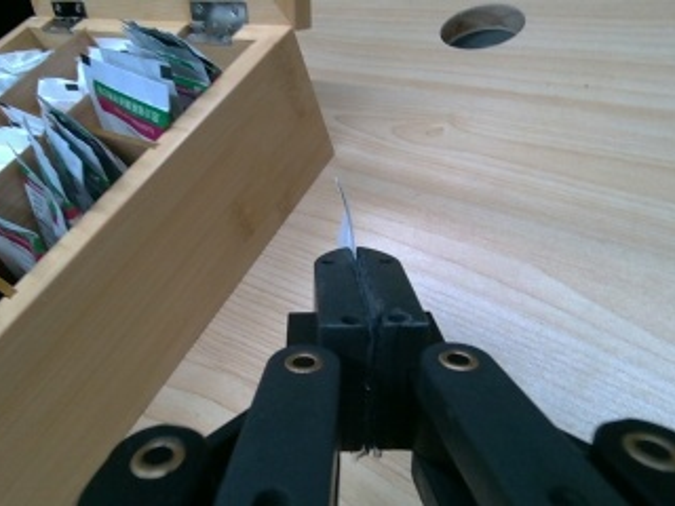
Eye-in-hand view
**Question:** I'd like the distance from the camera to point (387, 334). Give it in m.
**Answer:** 0.079 m.

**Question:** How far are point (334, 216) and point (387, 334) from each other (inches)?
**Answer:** 5.9 in.

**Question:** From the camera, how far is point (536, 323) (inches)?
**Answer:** 6.7 in.

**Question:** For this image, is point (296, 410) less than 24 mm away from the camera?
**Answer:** No.

